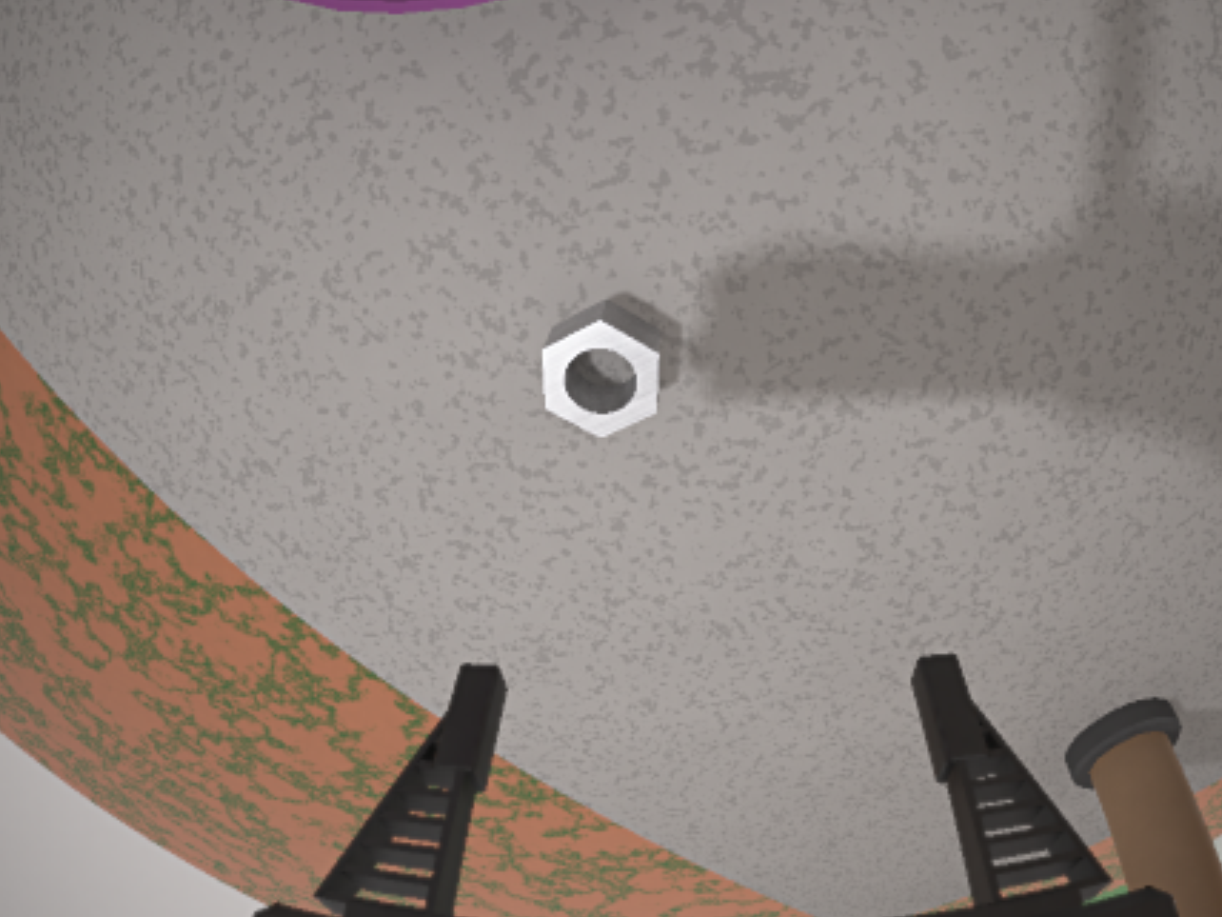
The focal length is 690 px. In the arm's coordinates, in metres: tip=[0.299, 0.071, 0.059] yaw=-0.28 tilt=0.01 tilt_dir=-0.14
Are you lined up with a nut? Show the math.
Nut: at (589, 395)
Going straight down, the gripper lands at: (698, 383)
Error right in the picture ≈ -0.039 m
Error up in the picture ≈ 0.002 m
Picture right, in the arm's axes = (cos(yaw), sin(yaw)) = (cos(-0.28), sin(-0.28)) = (0.961, -0.276)
Picture up, in the arm's axes = (-sin(yaw), cos(yaw)) = (0.276, 0.961)
Move = error right · picture right + error up · picture up = -0.039 · (0.961, -0.276) + 0.002 · (0.276, 0.961) = (-0.037, 0.013) m
Target = tip + move = (0.299, 0.071) + (-0.037, 0.013) = (0.262, 0.084) m
Length of the move = √((-0.037)² + 0.013²) = 0.039 m
Lined up (within 0.02 m)? 0.039 ≥ 0.02, so no
